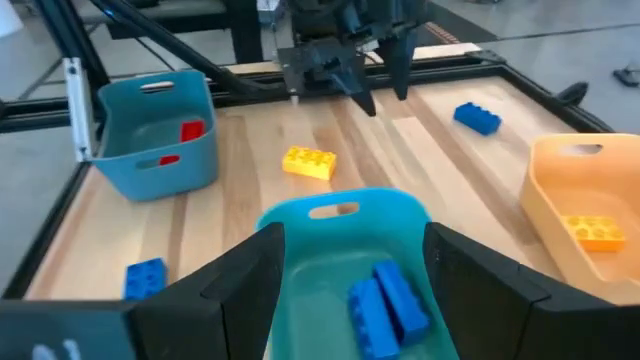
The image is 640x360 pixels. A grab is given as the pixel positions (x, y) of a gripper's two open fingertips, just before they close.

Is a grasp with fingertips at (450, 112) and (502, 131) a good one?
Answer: Yes

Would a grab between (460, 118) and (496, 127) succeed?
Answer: No

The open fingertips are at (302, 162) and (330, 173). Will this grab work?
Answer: No

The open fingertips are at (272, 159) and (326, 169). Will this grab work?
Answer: No

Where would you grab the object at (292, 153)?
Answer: [[279, 160], [342, 172]]

